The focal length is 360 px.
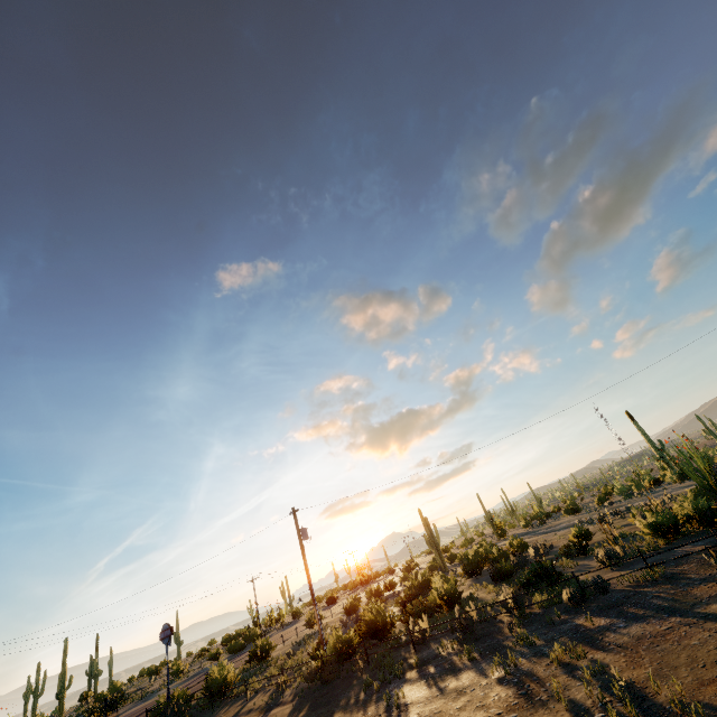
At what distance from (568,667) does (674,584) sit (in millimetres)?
6275

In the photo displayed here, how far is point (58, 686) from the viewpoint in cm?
3862

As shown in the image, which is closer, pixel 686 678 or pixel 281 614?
pixel 686 678

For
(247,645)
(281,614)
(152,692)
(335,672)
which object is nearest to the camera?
(335,672)

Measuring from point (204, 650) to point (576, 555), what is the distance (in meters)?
80.4

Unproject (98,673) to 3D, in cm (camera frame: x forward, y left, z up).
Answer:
(7019, 5100, -6174)

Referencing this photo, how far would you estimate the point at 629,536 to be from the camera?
79.4 feet

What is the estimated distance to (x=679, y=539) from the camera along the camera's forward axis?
725 inches

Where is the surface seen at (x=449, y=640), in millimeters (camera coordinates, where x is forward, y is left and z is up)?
(16219, -4131, -12747)

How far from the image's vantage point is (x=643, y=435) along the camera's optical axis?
1986 inches

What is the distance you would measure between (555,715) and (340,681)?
39.5 ft

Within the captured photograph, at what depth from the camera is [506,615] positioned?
1664 cm

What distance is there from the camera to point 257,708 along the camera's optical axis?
55.2 feet

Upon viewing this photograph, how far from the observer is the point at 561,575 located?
60.5ft

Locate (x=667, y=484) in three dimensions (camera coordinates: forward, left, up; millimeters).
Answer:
(54750, -47136, -19248)

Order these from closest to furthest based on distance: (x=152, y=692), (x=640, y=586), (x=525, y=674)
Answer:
(x=525, y=674) < (x=640, y=586) < (x=152, y=692)

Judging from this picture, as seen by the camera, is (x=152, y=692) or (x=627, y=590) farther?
(x=152, y=692)

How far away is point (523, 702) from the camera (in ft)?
28.5

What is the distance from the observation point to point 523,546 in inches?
1380

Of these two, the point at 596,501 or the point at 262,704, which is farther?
the point at 596,501

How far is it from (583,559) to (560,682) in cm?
1703

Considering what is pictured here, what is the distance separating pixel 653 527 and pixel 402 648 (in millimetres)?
14183

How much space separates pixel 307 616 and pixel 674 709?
40085 mm
